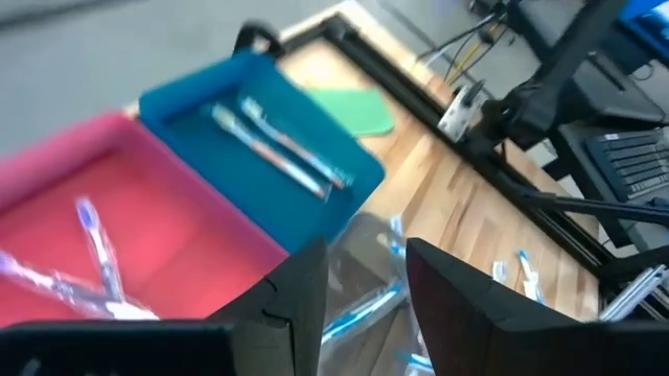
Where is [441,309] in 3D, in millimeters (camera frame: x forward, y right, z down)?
(79, 24, 28)

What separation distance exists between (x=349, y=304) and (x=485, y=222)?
319mm

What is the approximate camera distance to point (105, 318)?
291 mm

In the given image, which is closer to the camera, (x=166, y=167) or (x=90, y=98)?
(x=166, y=167)

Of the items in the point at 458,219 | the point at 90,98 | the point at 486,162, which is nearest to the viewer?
the point at 458,219

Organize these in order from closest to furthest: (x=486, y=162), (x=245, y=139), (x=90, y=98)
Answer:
(x=245, y=139) → (x=486, y=162) → (x=90, y=98)

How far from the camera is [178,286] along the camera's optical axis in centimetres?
34.1

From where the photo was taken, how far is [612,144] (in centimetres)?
75.7

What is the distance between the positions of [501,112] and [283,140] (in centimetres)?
37.1

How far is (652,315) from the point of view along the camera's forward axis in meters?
0.646

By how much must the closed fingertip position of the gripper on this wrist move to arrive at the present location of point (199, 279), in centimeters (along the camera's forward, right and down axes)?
(24.3, -15.5, 7.3)

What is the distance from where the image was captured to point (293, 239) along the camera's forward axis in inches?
16.57

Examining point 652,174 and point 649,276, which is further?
point 652,174

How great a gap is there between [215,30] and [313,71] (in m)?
1.460

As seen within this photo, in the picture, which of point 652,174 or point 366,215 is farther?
point 652,174

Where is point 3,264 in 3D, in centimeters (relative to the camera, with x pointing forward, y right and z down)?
(28.3, -28.1, 6.2)

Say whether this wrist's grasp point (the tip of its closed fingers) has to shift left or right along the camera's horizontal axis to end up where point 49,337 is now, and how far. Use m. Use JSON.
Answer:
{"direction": "left", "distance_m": 0.040}

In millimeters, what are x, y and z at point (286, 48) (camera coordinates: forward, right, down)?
(568, -85, -240)

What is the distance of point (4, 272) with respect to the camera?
0.929 ft

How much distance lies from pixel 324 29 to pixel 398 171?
1.035 feet

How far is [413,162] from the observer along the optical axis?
591mm

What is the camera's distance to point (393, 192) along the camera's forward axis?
53.6cm

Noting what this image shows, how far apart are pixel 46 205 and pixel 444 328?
0.392m

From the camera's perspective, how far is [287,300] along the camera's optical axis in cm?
6.5

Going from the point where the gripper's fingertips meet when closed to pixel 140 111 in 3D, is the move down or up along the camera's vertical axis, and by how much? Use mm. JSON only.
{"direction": "up", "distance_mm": 102}

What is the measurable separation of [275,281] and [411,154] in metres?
0.552

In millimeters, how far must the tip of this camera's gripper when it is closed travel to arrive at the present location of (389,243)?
382
